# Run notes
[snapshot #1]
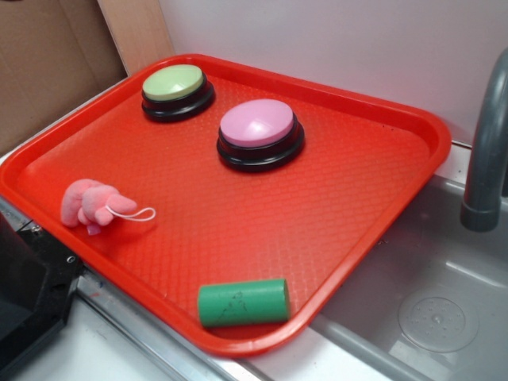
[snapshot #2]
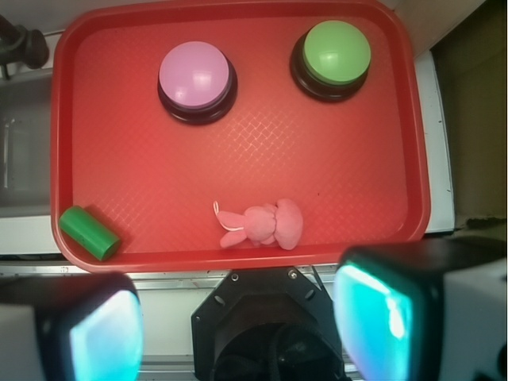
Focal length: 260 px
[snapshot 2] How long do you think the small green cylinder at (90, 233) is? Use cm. 6.6
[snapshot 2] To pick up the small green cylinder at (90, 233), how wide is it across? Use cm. 3.0
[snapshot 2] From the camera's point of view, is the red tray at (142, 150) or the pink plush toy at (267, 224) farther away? red tray
